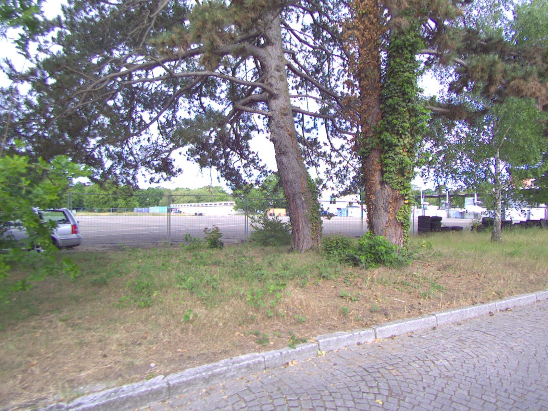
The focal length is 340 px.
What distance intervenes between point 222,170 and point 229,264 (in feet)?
33.4

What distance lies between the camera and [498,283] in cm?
669

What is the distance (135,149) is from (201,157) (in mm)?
2977

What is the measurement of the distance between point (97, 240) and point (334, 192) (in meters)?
10.8

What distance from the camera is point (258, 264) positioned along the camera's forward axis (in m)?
6.65

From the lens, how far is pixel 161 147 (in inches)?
527

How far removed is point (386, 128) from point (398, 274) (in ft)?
10.1

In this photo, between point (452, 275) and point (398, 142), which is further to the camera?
point (398, 142)

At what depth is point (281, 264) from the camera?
23.2 feet

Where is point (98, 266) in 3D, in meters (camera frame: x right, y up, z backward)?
(-4.01, -1.33, -7.56)

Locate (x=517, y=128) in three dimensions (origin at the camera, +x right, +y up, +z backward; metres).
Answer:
(9.28, 2.82, -13.24)

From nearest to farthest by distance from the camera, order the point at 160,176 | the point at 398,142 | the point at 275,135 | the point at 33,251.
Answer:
the point at 33,251
the point at 398,142
the point at 275,135
the point at 160,176

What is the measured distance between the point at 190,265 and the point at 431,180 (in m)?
12.9

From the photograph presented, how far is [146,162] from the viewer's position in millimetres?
13527

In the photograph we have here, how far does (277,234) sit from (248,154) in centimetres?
452

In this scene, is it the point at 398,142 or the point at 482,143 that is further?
the point at 482,143

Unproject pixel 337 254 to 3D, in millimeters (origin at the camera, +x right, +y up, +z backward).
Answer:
(1420, -1069, -7626)

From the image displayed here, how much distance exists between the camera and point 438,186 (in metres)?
16.1

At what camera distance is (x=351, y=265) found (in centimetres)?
720

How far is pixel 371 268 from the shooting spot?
22.6 feet

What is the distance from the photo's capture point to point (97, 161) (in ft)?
38.4

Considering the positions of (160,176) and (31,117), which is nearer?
(31,117)

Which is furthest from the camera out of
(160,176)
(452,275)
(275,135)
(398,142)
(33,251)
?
(160,176)
